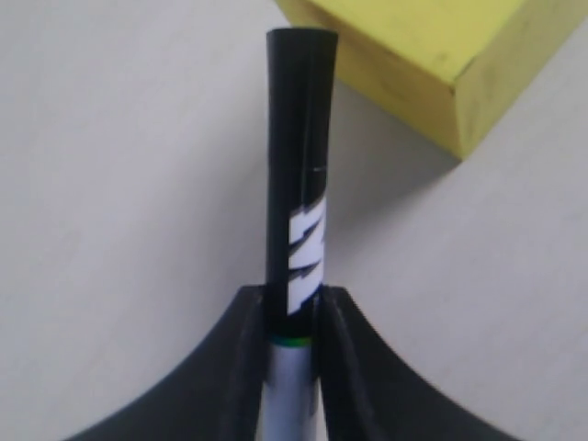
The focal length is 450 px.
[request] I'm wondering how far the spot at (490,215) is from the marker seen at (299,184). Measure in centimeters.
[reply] ~7.1 cm
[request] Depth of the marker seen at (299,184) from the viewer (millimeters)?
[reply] ~85 mm
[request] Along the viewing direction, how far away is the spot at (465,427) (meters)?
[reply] ~0.062 m
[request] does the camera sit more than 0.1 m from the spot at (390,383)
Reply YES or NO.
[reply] NO
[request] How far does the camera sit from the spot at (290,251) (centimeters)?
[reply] ~9.1 cm
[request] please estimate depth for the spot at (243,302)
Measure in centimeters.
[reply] ~10.3 cm
